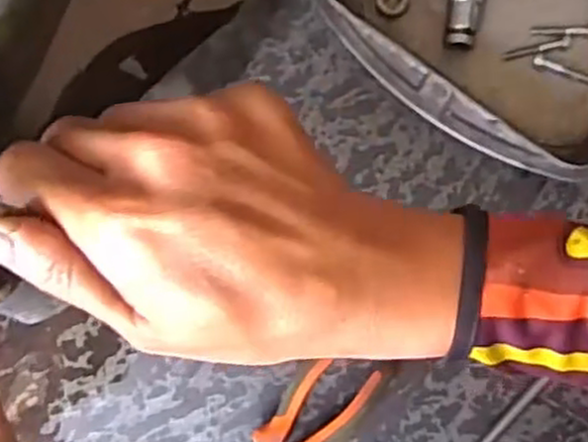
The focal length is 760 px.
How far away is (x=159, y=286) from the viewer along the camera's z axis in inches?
8.82

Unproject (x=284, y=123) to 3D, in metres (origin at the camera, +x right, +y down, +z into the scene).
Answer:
(-0.003, -0.030, 0.246)

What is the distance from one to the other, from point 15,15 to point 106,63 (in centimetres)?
28.1

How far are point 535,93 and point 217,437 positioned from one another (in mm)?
347

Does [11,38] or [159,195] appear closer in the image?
[159,195]

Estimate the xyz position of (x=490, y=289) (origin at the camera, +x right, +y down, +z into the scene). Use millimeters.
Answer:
(64, 23, 244)

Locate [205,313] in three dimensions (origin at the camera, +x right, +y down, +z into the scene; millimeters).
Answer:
(-26, 28, 228)

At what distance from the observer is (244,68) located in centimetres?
56.5

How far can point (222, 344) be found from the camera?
23.4cm

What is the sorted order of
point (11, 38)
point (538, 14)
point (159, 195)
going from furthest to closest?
point (11, 38), point (538, 14), point (159, 195)

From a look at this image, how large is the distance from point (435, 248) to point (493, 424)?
33.1cm

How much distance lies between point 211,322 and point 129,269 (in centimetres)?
2.9

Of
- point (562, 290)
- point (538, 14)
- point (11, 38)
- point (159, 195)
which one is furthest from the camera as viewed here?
point (11, 38)

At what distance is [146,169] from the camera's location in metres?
0.22

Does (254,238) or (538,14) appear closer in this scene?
(254,238)

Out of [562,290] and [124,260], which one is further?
[562,290]

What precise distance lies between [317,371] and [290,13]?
0.26 metres

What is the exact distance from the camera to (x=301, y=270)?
9.18 inches

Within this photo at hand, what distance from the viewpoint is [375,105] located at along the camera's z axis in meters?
0.57

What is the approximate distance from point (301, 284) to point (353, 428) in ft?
1.12

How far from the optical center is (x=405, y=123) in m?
0.57

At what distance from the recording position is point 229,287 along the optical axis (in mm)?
227

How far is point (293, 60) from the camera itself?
0.58 m
